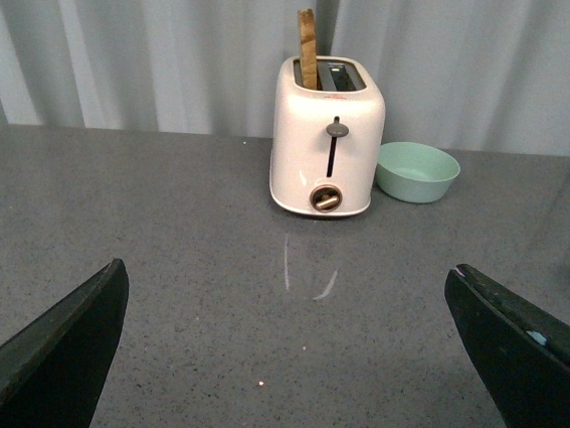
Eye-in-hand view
**By how much should the gripper move forward to bring its tips level with the cream toaster in m?**
0.337 m

**What is the lateral distance, with direction, from the gripper tips to the cream toaster in m?**
0.078 m right

